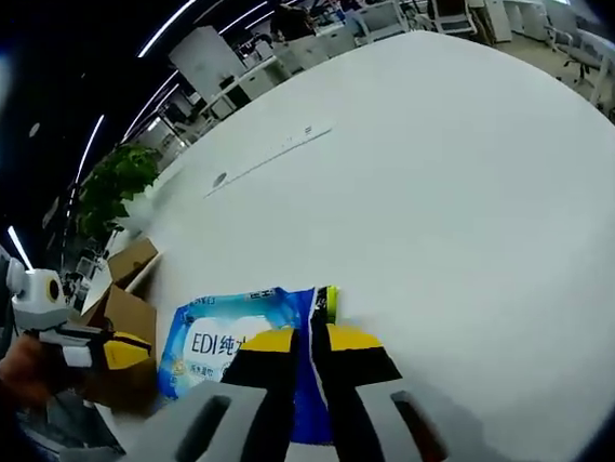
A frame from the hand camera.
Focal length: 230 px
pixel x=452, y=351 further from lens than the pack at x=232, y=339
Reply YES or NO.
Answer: NO
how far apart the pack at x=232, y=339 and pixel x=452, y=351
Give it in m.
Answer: approx. 0.154 metres
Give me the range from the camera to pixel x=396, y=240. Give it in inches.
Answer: approx. 6.9 inches
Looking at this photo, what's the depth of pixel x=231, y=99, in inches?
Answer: approx. 148.4 inches
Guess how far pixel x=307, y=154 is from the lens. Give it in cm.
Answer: approx. 32.1 centimetres
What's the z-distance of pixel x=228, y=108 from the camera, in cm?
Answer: approx. 379.6 centimetres
